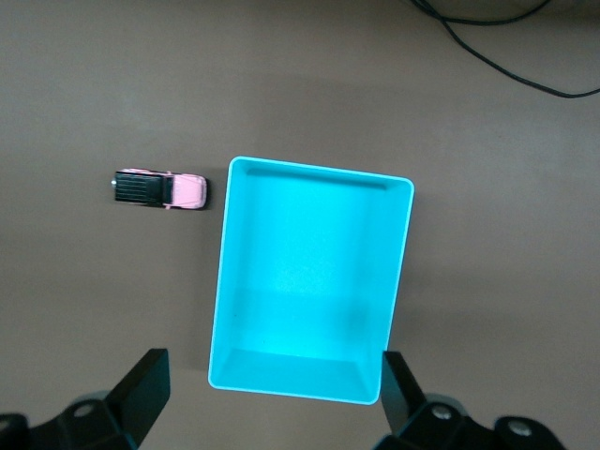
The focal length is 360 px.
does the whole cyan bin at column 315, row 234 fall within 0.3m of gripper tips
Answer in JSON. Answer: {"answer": false}
